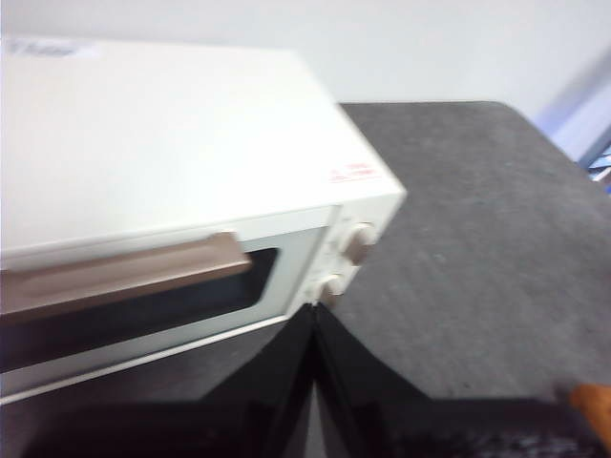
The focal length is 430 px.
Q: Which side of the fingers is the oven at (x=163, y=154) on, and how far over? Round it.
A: left 10 centimeters
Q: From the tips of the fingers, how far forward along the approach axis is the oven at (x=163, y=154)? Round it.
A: around 19 centimeters
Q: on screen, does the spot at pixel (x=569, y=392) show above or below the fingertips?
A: below
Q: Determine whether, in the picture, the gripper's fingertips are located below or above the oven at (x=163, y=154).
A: below
